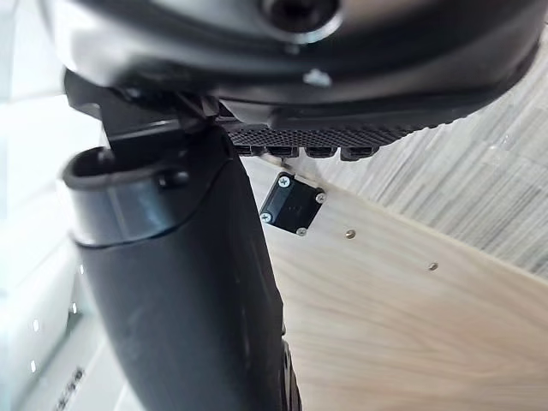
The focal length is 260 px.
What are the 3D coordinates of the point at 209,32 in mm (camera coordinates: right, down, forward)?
(-11, -28, 41)

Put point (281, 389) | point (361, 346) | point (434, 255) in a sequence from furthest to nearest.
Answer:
point (361, 346) > point (434, 255) > point (281, 389)

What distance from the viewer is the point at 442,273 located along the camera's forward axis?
0.26 meters

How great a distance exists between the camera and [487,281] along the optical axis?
27.6 cm

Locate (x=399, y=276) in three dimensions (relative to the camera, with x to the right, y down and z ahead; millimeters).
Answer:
(119, 65, 255)

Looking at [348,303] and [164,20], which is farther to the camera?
[348,303]

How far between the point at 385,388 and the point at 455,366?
3.90 inches

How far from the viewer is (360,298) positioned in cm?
26.2

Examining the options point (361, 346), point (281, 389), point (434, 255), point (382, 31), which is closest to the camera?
point (382, 31)

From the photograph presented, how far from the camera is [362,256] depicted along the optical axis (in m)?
0.24

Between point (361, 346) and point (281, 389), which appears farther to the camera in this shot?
point (361, 346)

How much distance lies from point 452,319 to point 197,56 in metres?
0.37

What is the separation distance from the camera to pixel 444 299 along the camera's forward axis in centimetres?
28.1

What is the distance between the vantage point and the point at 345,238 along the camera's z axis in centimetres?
22.7

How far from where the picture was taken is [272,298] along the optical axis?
0.08m

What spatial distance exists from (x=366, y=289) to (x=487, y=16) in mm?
251

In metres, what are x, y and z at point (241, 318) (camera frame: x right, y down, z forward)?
(-0.008, 0.024, 0.059)

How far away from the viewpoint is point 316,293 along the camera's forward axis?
25.2 centimetres

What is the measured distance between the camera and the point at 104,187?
0.147 ft

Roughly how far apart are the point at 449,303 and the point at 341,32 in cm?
32.8

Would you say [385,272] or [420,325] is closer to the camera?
[385,272]

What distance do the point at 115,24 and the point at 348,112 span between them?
0.147 ft
